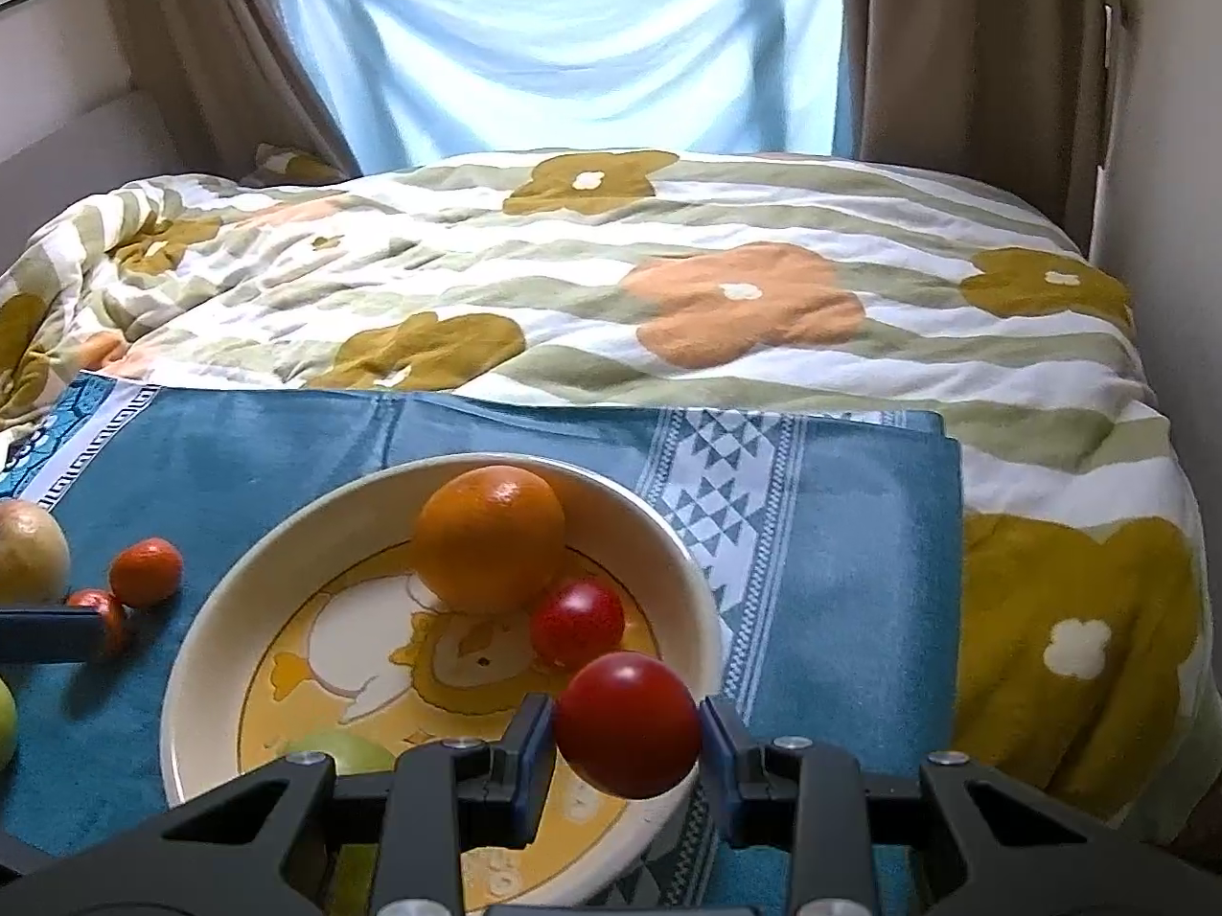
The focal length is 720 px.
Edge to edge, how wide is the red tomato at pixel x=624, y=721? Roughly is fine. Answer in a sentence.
The physical width of the red tomato at pixel x=624, y=721 comes out to 1 inch.
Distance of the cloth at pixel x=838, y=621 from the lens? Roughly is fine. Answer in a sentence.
In this image, the depth of the cloth at pixel x=838, y=621 is roughly 10 inches.
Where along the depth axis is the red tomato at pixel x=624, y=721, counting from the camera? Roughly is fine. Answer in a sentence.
The red tomato at pixel x=624, y=721 sits 5 inches from the camera.
